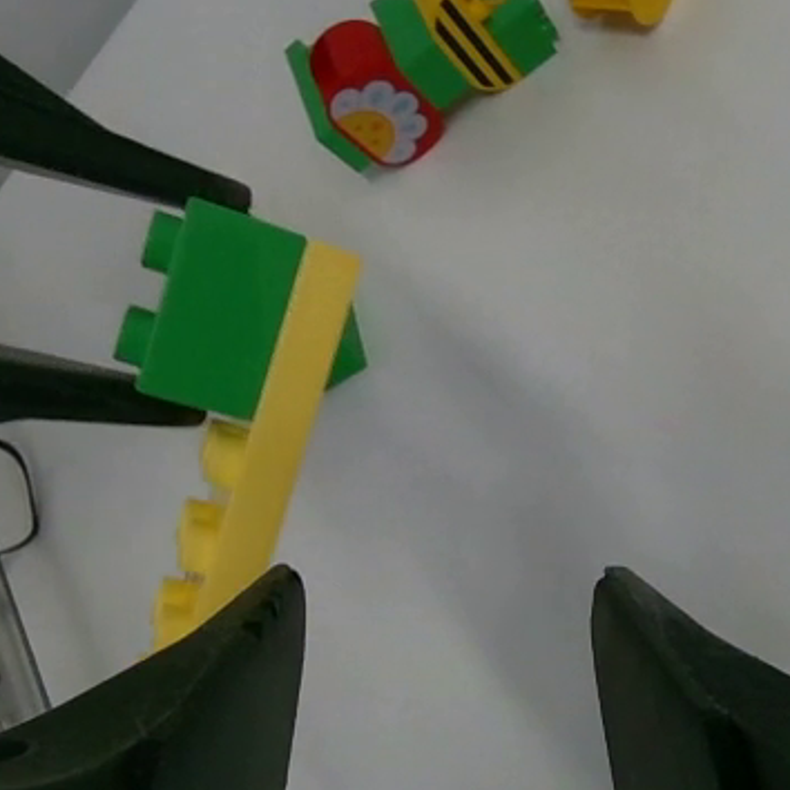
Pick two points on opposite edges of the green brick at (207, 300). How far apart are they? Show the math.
Physical size ~ 3.1 cm
Opposite edges: (177, 401), (234, 213)
Apparent size = sqrt((234 - 177)**2 + (401 - 213)**2) = 196 px
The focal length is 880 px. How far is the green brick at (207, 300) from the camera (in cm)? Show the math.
Depth = focal length * physical size / apparent size = 880 * 3.1 / 196 = 13.9 cm
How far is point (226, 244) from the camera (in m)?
0.14
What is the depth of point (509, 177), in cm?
38.9
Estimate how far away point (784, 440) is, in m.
0.30
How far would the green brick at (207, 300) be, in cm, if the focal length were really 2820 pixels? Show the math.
Depth = focal length * physical size / apparent size = 2820 * 3.1 / 196 = 44.6 cm
